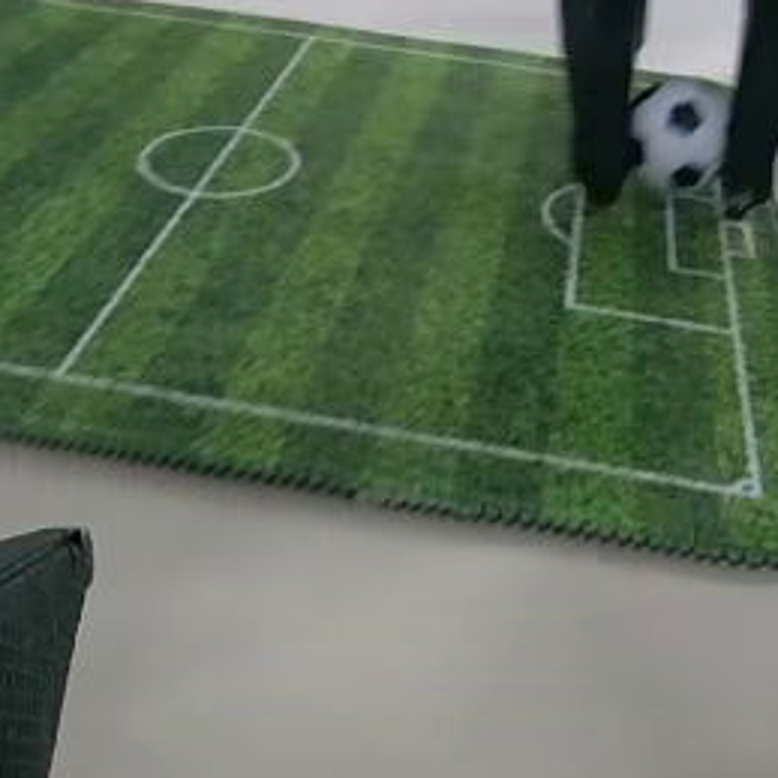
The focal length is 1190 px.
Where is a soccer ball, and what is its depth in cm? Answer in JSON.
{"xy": [683, 115], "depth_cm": 24.4}
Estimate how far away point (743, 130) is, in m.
0.236
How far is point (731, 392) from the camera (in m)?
0.189
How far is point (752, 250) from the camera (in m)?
0.230
